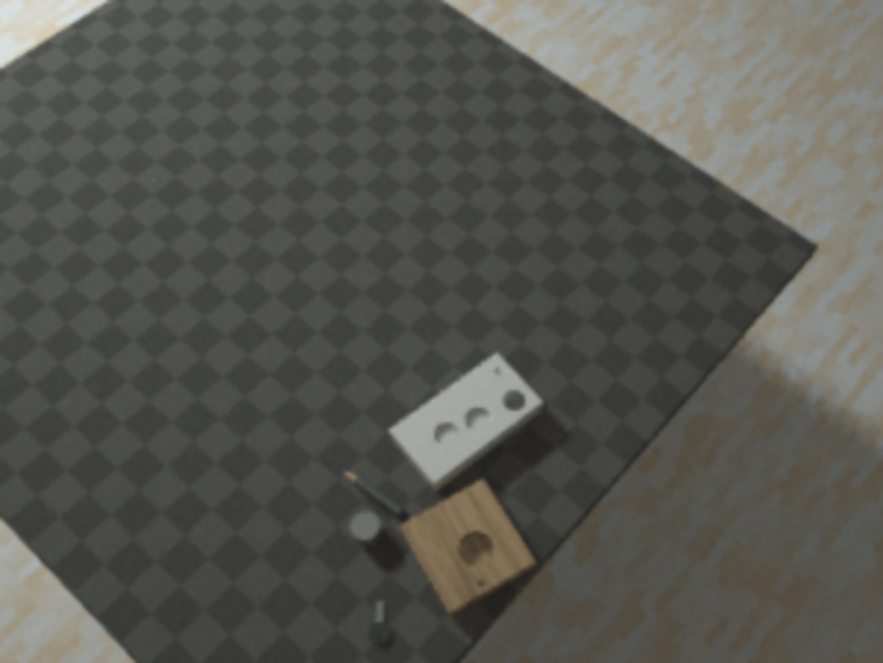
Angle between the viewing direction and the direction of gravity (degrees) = 30
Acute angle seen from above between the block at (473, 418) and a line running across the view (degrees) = 38
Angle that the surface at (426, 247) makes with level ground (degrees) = 0
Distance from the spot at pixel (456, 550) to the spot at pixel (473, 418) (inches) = 6
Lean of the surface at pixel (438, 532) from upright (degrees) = 90
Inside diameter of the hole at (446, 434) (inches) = 1
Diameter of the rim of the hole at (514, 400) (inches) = 1
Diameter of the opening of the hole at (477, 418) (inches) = 1
